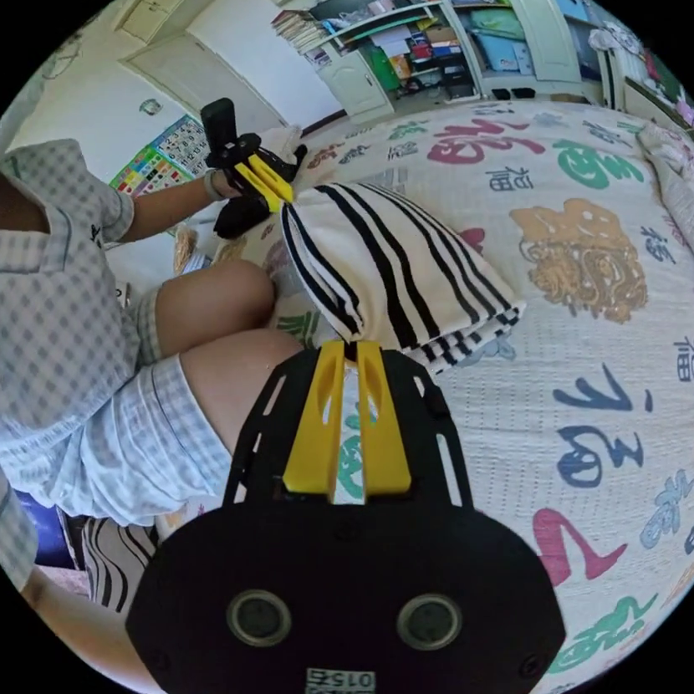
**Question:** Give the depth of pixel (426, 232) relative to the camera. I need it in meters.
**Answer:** 0.224 m

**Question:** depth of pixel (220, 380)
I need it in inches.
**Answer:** 8.1 in

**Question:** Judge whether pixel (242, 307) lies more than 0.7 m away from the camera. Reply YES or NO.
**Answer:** NO

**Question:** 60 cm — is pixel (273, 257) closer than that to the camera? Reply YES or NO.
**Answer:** YES

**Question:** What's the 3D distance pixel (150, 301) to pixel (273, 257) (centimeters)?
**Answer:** 23.3 cm

